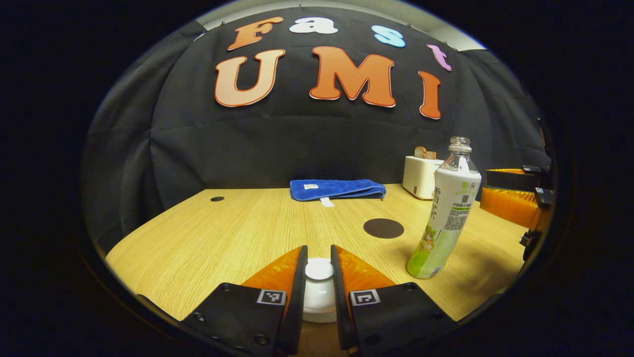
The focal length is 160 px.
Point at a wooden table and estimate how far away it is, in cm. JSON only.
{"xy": [223, 233], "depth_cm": 27.8}
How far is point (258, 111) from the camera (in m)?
0.493
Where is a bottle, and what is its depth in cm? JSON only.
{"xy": [449, 213], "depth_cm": 11.3}
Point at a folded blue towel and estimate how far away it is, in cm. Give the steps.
Pixel: (338, 189)
Edge pixels: (290, 190), (386, 190)
Apparent span = 386 − 290 = 96 px
Real span ≈ 32.8 cm
Distance = focal length × real span / apparent span = 160 × 32.8 / 96 = 54.7 cm
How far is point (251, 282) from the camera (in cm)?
8.1
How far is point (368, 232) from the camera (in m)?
0.297
